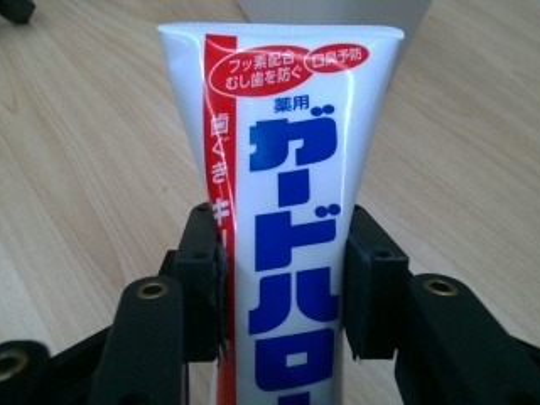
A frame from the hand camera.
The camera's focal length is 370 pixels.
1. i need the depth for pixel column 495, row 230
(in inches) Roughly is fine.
8 in
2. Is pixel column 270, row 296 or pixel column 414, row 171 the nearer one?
pixel column 270, row 296
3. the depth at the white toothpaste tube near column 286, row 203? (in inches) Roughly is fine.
3 in
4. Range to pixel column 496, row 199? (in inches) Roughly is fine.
9 in
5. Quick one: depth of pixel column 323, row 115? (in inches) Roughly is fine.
3 in
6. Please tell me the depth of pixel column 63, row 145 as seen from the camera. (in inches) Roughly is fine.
8 in
